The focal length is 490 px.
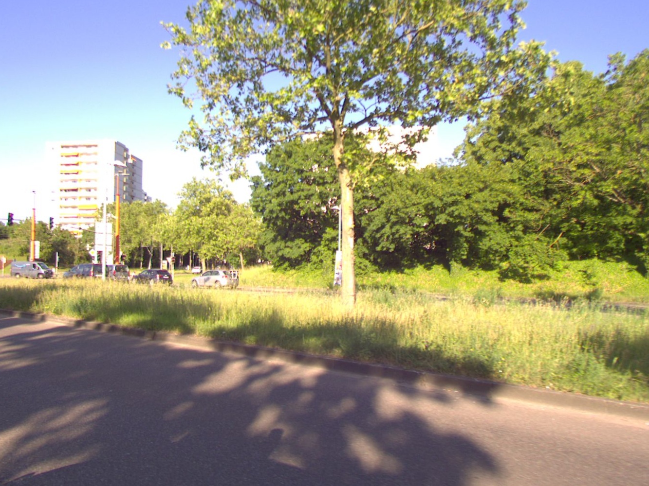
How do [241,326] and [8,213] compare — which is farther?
[8,213]

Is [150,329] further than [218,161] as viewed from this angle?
No

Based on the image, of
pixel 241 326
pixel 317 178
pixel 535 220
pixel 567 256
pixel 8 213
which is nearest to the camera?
pixel 241 326

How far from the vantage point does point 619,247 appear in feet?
105

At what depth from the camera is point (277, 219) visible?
1599 inches

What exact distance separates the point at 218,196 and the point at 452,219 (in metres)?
52.8

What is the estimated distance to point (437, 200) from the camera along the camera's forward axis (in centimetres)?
3098

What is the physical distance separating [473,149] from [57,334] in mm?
41845

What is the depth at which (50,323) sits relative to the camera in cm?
1091

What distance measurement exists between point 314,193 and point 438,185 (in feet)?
31.3

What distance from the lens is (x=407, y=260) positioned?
3966 centimetres

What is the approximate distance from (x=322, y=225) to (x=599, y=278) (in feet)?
65.7

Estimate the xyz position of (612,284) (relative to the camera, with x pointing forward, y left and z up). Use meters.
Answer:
(29.98, -16.36, -2.34)

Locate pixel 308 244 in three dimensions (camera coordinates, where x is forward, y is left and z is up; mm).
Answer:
(43912, 1478, -160)

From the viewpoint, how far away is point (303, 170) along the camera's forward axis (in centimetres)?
3908

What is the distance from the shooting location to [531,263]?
34.1 metres

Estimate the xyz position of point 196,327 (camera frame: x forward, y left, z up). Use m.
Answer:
(8.67, 2.34, -1.51)

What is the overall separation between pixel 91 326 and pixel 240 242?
4867cm

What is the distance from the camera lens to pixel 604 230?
3187 cm

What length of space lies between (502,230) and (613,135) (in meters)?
8.23

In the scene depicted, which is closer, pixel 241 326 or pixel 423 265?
pixel 241 326

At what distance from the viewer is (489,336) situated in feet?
20.8

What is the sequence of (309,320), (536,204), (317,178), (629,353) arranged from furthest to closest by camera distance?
(317,178) > (536,204) > (309,320) > (629,353)
